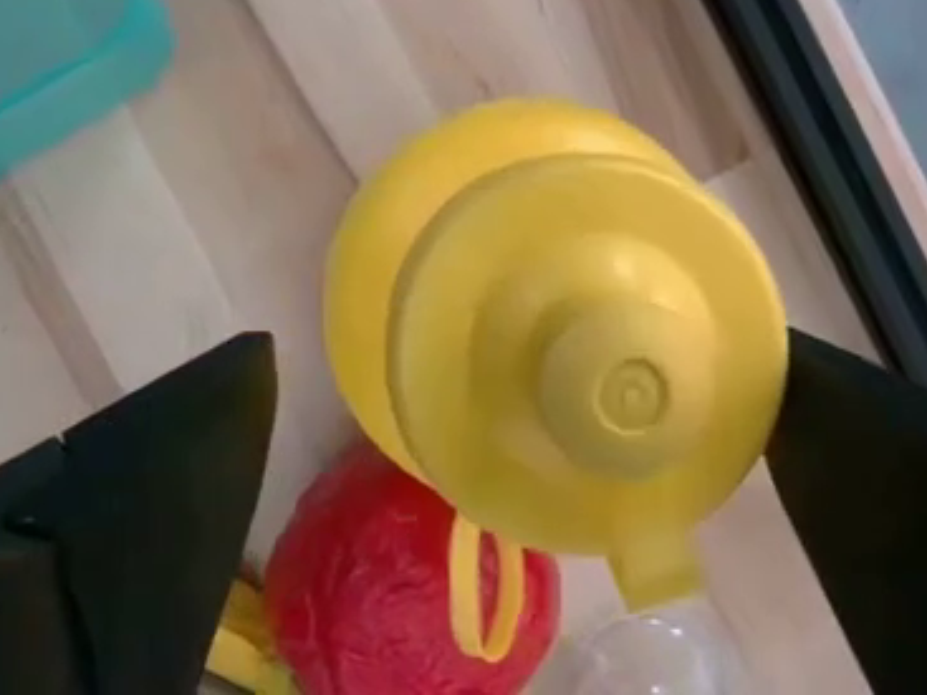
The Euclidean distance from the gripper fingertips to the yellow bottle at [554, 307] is 2.5 centimeters.
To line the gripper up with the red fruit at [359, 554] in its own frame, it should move 3.4 centimeters left and 8.9 centimeters down.
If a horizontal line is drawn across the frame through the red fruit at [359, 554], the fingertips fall above it.
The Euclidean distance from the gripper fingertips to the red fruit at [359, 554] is 11.5 centimeters.
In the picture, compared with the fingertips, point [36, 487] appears lower.
